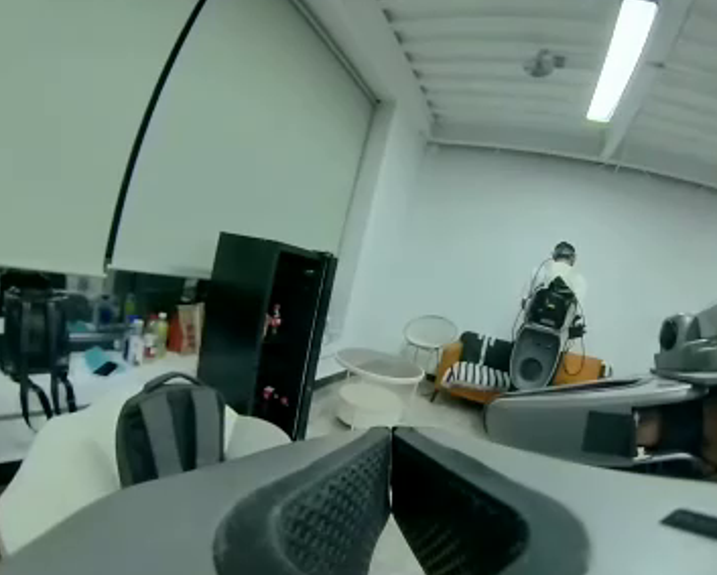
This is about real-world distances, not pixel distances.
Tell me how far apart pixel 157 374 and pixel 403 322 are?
2568 mm

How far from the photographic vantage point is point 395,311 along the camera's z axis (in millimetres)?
3423

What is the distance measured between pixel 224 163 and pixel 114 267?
2.461 ft

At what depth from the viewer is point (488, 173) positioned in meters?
3.07

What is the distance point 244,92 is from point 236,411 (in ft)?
5.28

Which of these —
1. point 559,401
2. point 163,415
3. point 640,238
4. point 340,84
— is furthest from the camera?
point 640,238

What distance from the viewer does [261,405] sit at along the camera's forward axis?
1.53 metres

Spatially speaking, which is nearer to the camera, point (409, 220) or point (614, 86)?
point (614, 86)

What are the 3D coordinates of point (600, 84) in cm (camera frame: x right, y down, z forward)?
(152.4, -130.6, 138.2)

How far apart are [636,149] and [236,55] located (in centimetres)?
364.2

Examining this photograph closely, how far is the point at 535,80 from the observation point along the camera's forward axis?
6.636ft

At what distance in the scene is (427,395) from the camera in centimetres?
274.7

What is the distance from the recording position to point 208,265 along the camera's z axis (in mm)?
1581

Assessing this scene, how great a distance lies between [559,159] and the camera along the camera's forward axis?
274.4 centimetres

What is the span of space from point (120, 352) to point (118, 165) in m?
0.83

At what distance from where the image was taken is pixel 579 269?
263.5cm

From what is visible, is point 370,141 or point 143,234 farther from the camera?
point 370,141

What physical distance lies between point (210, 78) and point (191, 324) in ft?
4.08

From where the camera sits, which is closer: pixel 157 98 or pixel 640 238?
pixel 157 98

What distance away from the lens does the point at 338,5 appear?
5.021 ft

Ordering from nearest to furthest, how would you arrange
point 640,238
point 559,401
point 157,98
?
point 559,401, point 157,98, point 640,238

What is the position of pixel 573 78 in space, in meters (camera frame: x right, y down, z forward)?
(1.705, -1.694, 1.810)

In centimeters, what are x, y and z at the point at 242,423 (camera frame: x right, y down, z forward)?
(-41.3, 48.1, 101.6)
